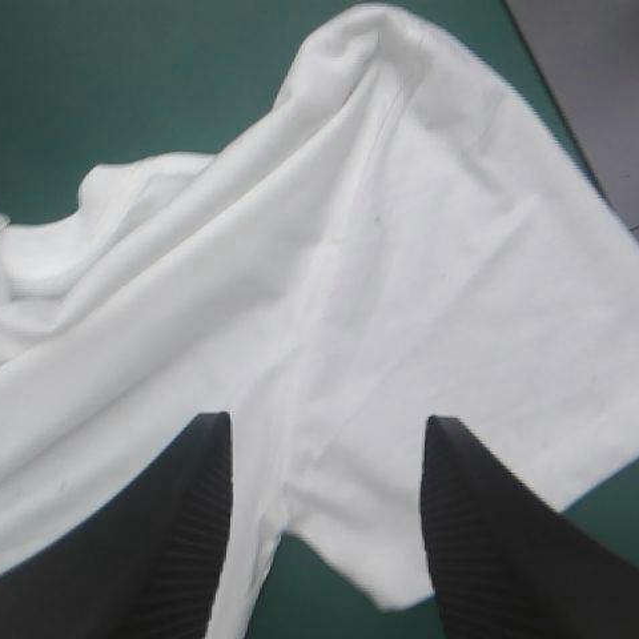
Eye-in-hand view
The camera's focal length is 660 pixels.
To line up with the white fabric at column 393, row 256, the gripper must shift right.
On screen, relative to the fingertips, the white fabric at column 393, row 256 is higher.
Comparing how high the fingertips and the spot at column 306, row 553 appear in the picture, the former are higher.
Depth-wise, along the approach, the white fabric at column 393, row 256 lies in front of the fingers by 0.17 meters.
